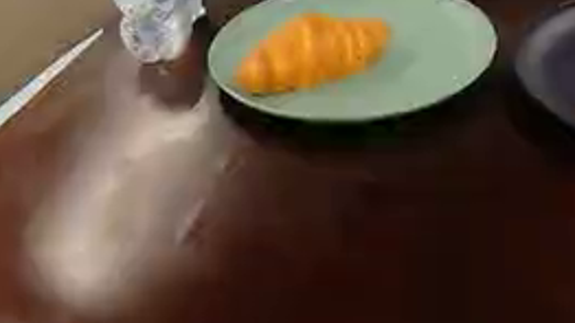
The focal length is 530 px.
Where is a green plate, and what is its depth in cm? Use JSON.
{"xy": [431, 58], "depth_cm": 46.5}
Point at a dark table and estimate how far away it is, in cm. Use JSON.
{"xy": [279, 284], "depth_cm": 31.6}
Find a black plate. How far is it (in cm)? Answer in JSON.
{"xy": [558, 62], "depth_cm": 43.3}
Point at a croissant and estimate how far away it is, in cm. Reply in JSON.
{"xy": [310, 53], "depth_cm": 43.8}
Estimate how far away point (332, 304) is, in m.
0.30
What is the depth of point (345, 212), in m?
0.35
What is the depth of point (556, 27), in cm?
46.2
